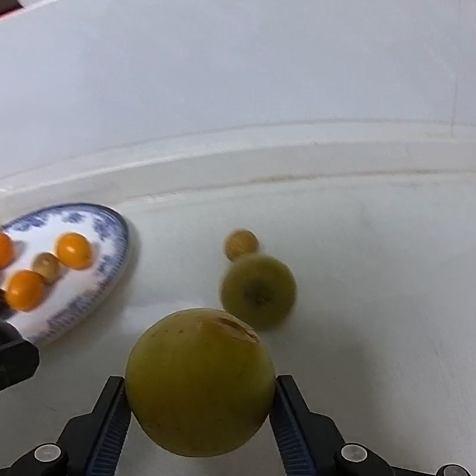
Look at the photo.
Q: Want the blue-and-white plate located at (78, 292) closer to the image centre? Push it from which side, left or right? Answer in JSON.
A: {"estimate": "left"}
Q: Using top-left origin pixel coordinates, which of the dark fruit located at (257, 289) or the big yellow fruit located at (199, 374) has the maximum vertical coordinate? Answer in JSON.
A: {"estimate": "the big yellow fruit"}
Q: Would the big yellow fruit located at (199, 374) need a longer hook than the dark fruit located at (257, 289) to pull it in to the camera? Answer in JSON.
A: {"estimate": "no"}
